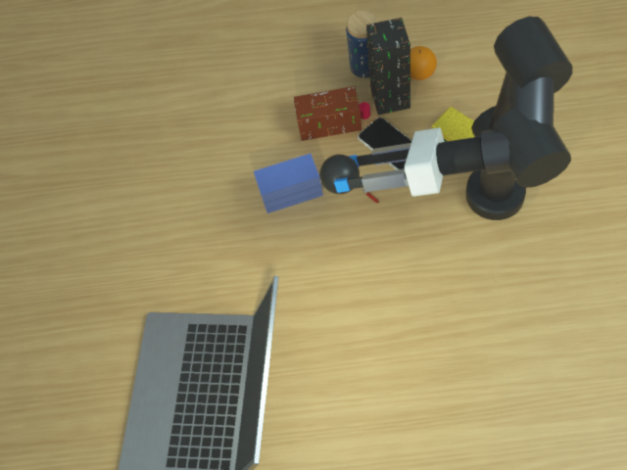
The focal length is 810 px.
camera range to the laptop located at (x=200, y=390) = 1.46 m.
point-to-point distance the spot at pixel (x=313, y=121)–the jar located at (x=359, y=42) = 0.19 m.
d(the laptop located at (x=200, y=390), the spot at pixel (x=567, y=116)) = 0.93 m.
